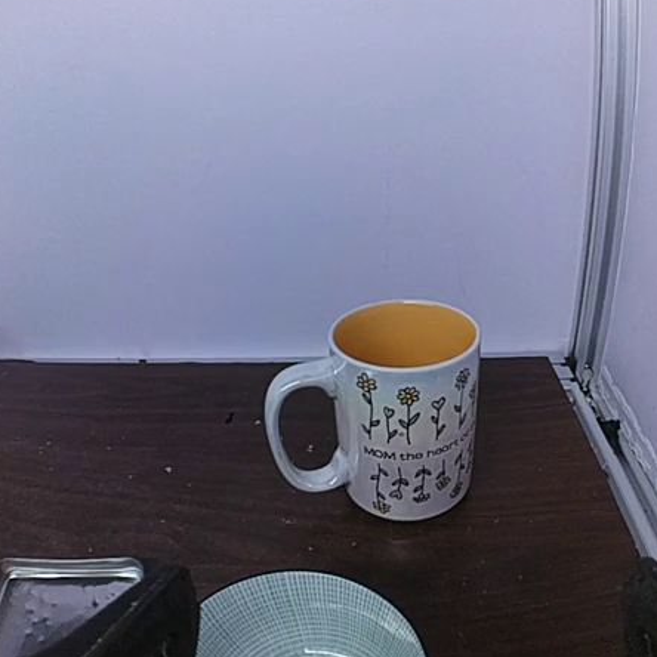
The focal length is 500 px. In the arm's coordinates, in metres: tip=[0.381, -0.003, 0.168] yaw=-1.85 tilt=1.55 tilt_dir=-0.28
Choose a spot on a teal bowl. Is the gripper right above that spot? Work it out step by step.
Teal bowl: at (308, 629)
Where the gripper would land: below the picture
Offset right in the picture ~ -0.047 m
Offset up in the picture ~ 0.063 m
Picture right, in the arm's axes = (cos(yaw), sin(yaw)) = (cos(-1.85), sin(-1.85)) = (-0.276, -0.961)
Picture up, in the arm's axes = (-sin(yaw), cos(yaw)) = (0.961, -0.276)
Move = offset right * picture right + offset up * picture up = -0.047 * (-0.276, -0.961) + 0.063 * (0.961, -0.276) = (0.074, 0.028) m
Target = tip + move = (0.381, -0.003) + (0.074, 0.028) = (0.455, 0.025) m
Length of the move = sqrt(0.074**2 + 0.028**2) = 0.079 m
Lined up (within 0.02 m)? 0.079 >= 0.02, so no
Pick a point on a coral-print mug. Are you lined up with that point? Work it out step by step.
Coral-print mug: at (410, 422)
Where the gripper would land: below the picture
Offset right in the picture ~ 0.003 m
Offset up in the picture ~ 0.157 m
Picture right, in the arm's axes = (cos(yaw), sin(yaw)) = (cos(-1.85), sin(-1.85)) = (-0.276, -0.961)
Picture up, in the arm's axes = (-sin(yaw), cos(yaw)) = (0.961, -0.276)
Move = offset right * picture right + offset up * picture up = 0.003 * (-0.276, -0.961) + 0.157 * (0.961, -0.276) = (0.150, -0.046) m
Target = tip + move = (0.381, -0.003) + (0.150, -0.046) = (0.531, -0.049) m
Length of the move = sqrt(0.150**2 + (-0.046)**2) = 0.157 m
Lined up (within 0.02 m)? 0.157 >= 0.02, so no
